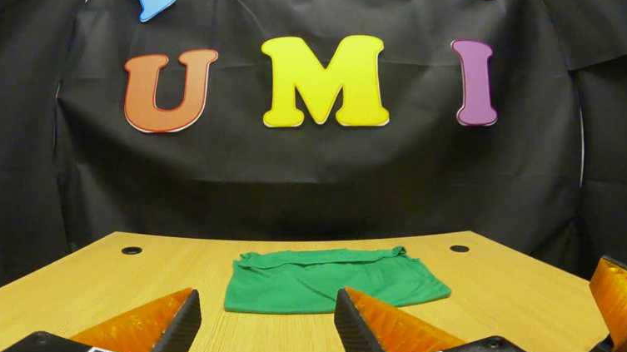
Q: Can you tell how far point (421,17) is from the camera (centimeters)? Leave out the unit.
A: 72.4
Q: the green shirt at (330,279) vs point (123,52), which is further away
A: point (123,52)
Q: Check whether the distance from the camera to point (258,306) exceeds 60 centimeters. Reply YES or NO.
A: NO
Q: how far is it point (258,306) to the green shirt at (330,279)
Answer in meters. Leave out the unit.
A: 0.146
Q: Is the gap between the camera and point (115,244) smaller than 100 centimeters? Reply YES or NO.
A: YES
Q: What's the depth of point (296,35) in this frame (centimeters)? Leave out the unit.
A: 67.8
